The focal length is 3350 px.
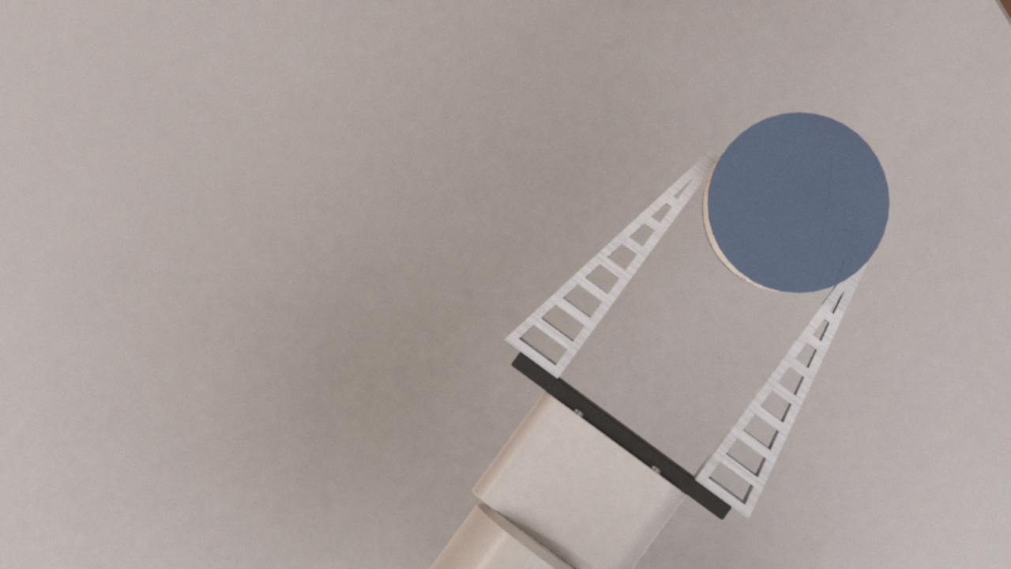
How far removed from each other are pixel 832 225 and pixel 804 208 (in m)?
0.01

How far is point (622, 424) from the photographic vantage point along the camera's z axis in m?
1.20

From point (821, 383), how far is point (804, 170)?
1.009 ft

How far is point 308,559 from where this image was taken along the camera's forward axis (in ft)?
4.66

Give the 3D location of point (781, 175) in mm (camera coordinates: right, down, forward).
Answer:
(92, -36, 1119)

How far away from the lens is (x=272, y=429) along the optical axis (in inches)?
56.10

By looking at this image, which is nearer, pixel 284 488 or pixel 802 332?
pixel 802 332

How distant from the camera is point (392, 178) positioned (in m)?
1.43

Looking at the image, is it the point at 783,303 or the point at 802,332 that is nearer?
the point at 802,332

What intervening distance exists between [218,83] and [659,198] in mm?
308

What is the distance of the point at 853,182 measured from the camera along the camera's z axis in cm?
111.8

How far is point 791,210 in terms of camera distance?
1.12 m

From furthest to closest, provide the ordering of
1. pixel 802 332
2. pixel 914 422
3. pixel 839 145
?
pixel 914 422 > pixel 802 332 > pixel 839 145

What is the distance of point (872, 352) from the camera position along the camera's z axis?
4.637 feet

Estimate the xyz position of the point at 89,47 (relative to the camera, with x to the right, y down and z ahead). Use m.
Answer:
(-0.179, -0.102, 1.442)

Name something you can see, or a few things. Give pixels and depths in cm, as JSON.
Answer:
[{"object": "bottle", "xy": [796, 203], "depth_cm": 111.9}]

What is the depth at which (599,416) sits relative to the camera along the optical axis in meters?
1.19

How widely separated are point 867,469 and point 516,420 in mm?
149
